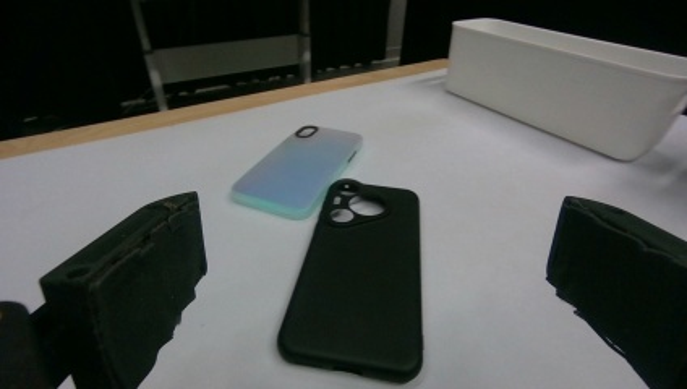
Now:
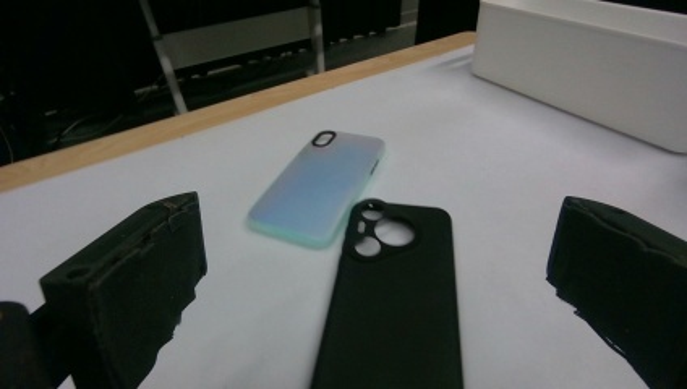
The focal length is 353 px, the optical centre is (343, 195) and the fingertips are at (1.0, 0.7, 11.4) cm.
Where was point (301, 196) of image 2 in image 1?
[283, 175]
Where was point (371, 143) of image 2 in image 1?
[350, 137]
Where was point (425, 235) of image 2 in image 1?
[394, 209]
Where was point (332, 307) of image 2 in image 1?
[306, 262]
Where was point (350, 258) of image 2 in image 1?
[325, 224]
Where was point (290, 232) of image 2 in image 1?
[271, 203]
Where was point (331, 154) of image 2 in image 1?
[312, 144]
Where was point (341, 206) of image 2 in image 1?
[319, 184]
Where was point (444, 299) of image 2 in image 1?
[409, 258]
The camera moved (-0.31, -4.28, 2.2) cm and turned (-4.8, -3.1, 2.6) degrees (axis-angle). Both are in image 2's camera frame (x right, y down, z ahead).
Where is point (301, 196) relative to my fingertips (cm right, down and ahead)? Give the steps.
Match in image 1: (283, 175)
Lens distortion: small
Without the rotation = (283, 175) rotated by (4.8, 3.1, -2.6) degrees = (301, 148)
Shift in y = 148 - 196 = -48 px
Pixels from centre = 148 - 195 = -47 px
Depth = (focal length · move down - pixels from centre · move ahead) / shift = (353 · (-4.28) - (-47) · 2.2) / (-48) = (-1510.84 - (-103.4)) / (-48) = -1407.44 / (-48) = 29.3 cm
Right of the camera = (x - centre x) · depth / focal length = (301 - 343) · 29.3 / 353 = -3.5 cm
Down from the camera = (y - centre y) · depth / focal length = (196 - 195) · 29.3 / 353 = 0.1 cm
From the fingertips = (right, down, depth) - fingertips = (-3.5, 0.1, 29.3) - (1.0, 0.7, 11.4) = (-4.5, -0.6, 17.9) cm
Between the fingers? no
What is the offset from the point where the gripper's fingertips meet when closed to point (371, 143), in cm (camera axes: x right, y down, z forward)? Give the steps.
Match in image 1: (350, 137)
Lens distortion: small
Without the rotation = (350, 137) rotated by (4.8, 3.1, -2.6) degrees = (366, 105)
Shift in y = 105 - 143 = -38 px
Pixels from centre = 105 - 195 = -90 px
Depth = (focal length · move down - pixels from centre · move ahead) / shift = (353 · (-4.28) - (-90) · 2.2) / (-38) = (-1510.84 - (-198)) / (-38) = -1312.84 / (-38) = 34.5 cm
Right of the camera = (x - centre x) · depth / focal length = (371 - 343) · 34.5 / 353 = 2.7 cm
Down from the camera = (y - centre y) · depth / focal length = (143 - 195) · 34.5 / 353 = -5.1 cm
From the fingertips = (right, down, depth) - fingertips = (2.7, -5.1, 34.5) - (1.0, 0.7, 11.4) = (1.7, -5.8, 23.1) cm
Between the fingers? no
